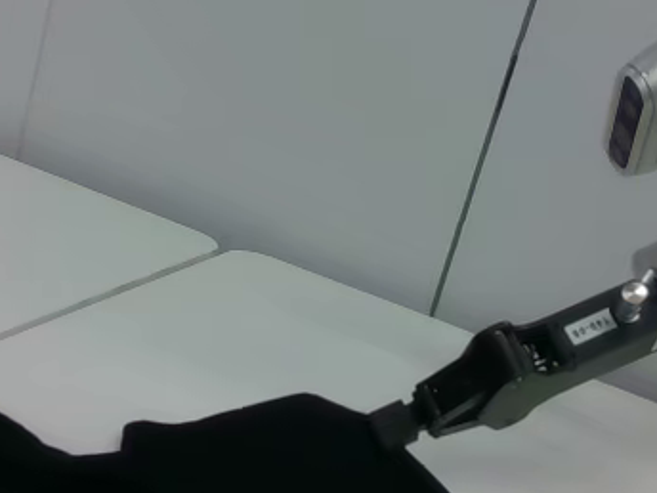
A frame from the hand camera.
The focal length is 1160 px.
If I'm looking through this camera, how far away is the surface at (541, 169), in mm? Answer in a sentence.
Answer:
The range from the camera to the surface at (541, 169) is 876 mm.
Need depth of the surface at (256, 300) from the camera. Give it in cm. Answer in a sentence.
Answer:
Relative to the camera, the surface at (256, 300) sits at a depth of 80.7 cm.
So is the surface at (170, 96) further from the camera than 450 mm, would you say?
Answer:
yes
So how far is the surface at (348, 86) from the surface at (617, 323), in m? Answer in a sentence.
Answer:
The Euclidean distance from the surface at (348, 86) to the surface at (617, 323) measures 0.403 m.
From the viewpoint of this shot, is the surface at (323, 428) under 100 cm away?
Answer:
yes
